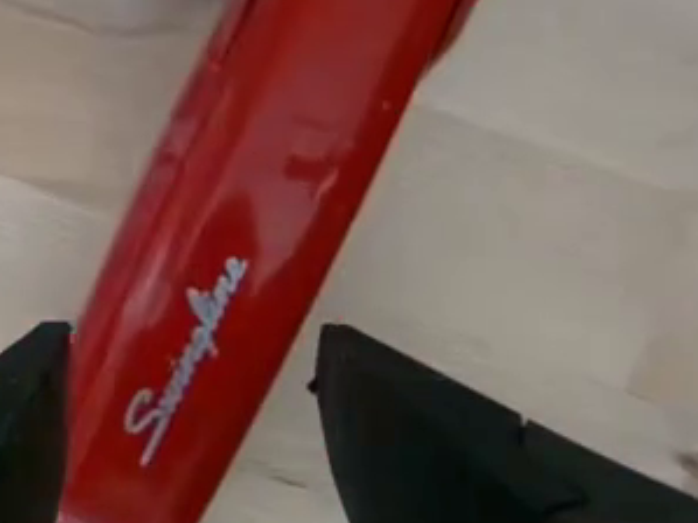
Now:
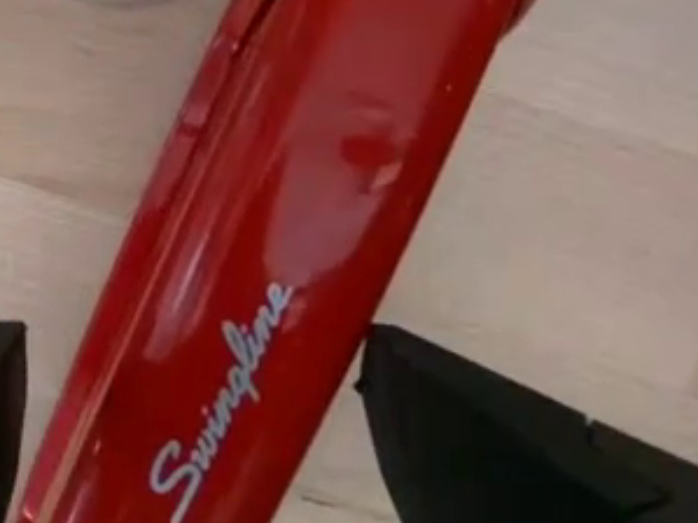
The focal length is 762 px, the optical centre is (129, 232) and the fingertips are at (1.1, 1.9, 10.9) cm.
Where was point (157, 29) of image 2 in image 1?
[150, 53]
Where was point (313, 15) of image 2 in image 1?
[268, 35]
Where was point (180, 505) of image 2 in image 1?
[149, 444]
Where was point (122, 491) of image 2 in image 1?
[101, 432]
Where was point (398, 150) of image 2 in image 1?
[337, 156]
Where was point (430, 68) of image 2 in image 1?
[365, 80]
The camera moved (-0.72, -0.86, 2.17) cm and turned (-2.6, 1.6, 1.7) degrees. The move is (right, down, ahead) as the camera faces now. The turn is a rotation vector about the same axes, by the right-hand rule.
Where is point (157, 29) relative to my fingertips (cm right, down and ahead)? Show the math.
Same point in image 1: (150, 53)
Lens distortion: small
Without the rotation = (150, 53) rotated by (2.6, -1.6, -1.7) degrees = (123, 16)
Parallax in x = 123 - 157 = -34 px
Pixels from centre = 123 - 129 = -6 px
Depth = (focal length · move right - pixels from centre · move ahead) / parallax = (762 · (-0.72) - (-6) · 2.17) / (-34) = (-548.64 - (-13.02)) / (-34) = -535.62 / (-34) = 15.8 cm
Right of the camera = (x - centre x) · depth / focal length = (157 - 129) · 15.8 / 762 = 0.6 cm
Down from the camera = (y - centre y) · depth / focal length = (29 - 232) · 15.8 / 762 = -4.2 cm
From the fingertips = (right, down, depth) - fingertips = (0.6, -4.2, 15.8) - (1.1, 1.9, 10.9) = (-0.5, -6.1, 4.9) cm
Would the fingertips close on that exact spot? no
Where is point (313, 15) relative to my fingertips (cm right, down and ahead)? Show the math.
Same point in image 1: (268, 35)
Lens distortion: small
Without the rotation = (268, 35) rotated by (2.6, -1.6, -1.7) degrees = (241, -5)
Parallax in x = 241 - 313 = -72 px
Pixels from centre = 241 - 129 = 112 px
Depth = (focal length · move right - pixels from centre · move ahead) / parallax = (762 · (-0.72) - 112 · 2.17) / (-72) = (-548.64 - 243.04) / (-72) = -791.68 / (-72) = 11.0 cm
Right of the camera = (x - centre x) · depth / focal length = (313 - 129) · 11.0 / 762 = 2.7 cm
Down from the camera = (y - centre y) · depth / focal length = (15 - 232) · 11.0 / 762 = -3.1 cm
From the fingertips = (right, down, depth) - fingertips = (2.7, -3.1, 11.0) - (1.1, 1.9, 10.9) = (1.6, -5.0, 0.1) cm
Would the fingertips close on that exact spot? no
